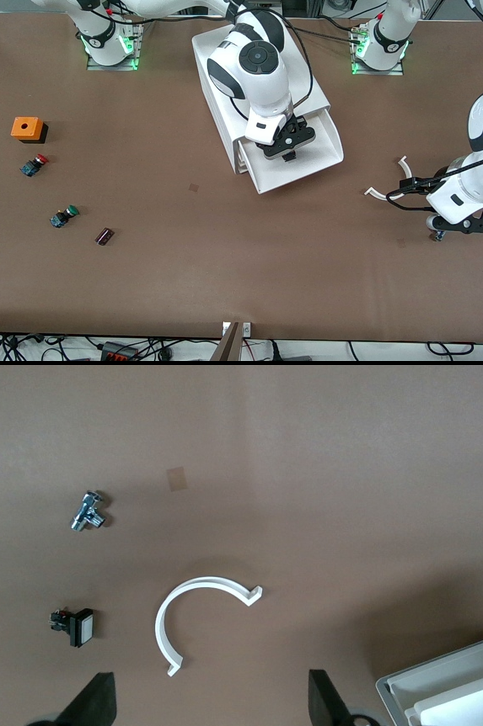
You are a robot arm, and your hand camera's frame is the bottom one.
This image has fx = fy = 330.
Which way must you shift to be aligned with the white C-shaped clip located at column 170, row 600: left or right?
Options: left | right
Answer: left
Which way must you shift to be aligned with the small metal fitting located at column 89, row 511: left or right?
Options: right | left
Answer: left
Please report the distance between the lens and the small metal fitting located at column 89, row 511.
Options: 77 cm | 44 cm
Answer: 44 cm
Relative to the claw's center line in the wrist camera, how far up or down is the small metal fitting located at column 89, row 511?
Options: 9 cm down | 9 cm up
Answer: 9 cm up
